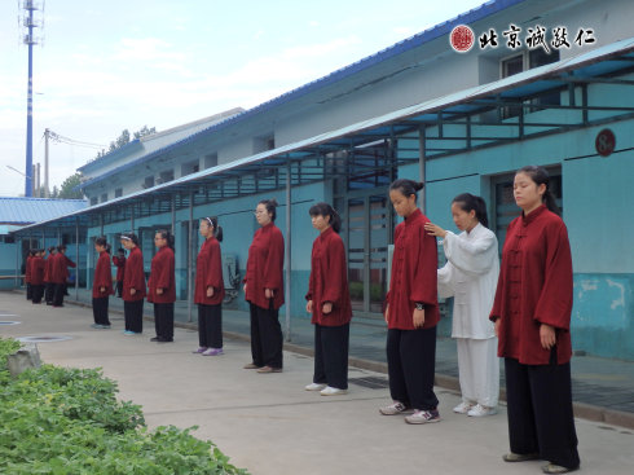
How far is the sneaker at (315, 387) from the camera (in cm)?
712.2
